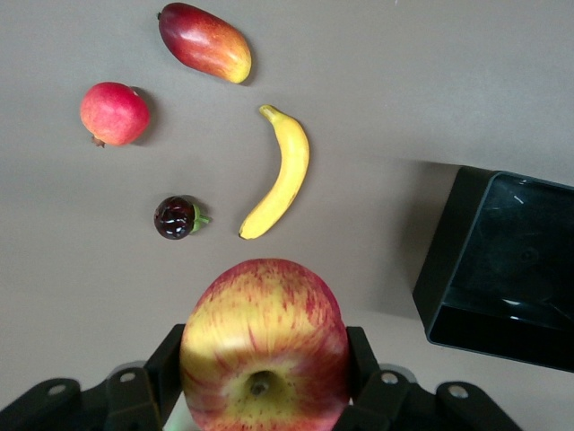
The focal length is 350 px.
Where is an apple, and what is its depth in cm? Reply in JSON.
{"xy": [264, 354], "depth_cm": 12.1}
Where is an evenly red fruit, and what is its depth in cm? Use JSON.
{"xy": [114, 112], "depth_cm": 42.5}
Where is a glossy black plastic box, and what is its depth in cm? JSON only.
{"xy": [493, 294], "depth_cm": 55.5}
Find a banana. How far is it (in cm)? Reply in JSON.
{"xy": [267, 211], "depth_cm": 48.9}
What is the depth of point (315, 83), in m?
0.466
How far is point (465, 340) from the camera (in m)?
0.486
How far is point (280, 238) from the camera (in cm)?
53.7
